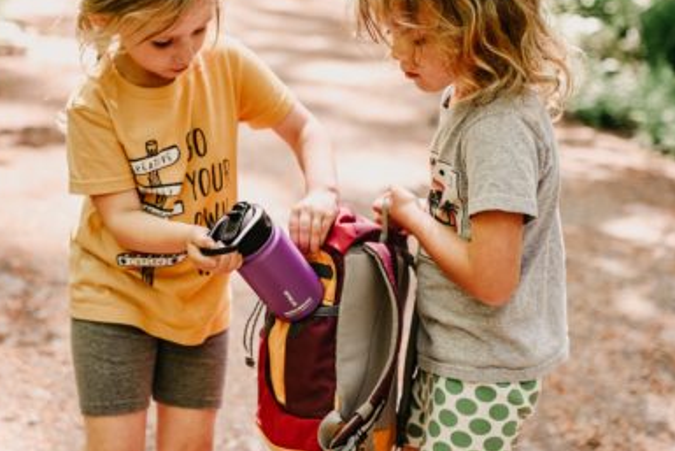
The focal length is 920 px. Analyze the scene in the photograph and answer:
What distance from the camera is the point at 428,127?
7330 mm

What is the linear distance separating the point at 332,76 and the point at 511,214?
6776mm

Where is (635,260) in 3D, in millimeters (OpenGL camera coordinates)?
(1616, -183, -5224)

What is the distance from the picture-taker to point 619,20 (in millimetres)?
7990

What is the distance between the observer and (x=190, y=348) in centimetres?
229

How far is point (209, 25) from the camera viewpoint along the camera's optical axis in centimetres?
214

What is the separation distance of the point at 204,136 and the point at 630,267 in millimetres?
3527

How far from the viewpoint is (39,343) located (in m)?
4.01

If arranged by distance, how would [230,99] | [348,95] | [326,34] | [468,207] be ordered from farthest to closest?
[326,34], [348,95], [230,99], [468,207]

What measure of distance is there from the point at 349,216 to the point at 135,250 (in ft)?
1.62

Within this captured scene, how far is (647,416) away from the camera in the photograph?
12.6 feet

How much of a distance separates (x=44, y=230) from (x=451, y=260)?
3.63 metres

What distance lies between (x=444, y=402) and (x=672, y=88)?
5.70m

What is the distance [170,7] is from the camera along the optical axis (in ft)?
6.40

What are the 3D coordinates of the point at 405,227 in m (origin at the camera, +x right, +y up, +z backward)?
(0.15, 0.00, -2.06)

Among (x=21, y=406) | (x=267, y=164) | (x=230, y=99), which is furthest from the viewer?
(x=267, y=164)

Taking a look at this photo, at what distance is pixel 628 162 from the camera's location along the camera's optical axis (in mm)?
6726

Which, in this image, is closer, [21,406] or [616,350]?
[21,406]

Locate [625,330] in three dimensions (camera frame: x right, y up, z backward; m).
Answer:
(1.34, -0.49, -4.51)

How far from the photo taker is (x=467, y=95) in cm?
203

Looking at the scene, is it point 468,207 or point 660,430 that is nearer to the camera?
point 468,207

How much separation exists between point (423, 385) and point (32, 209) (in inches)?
146
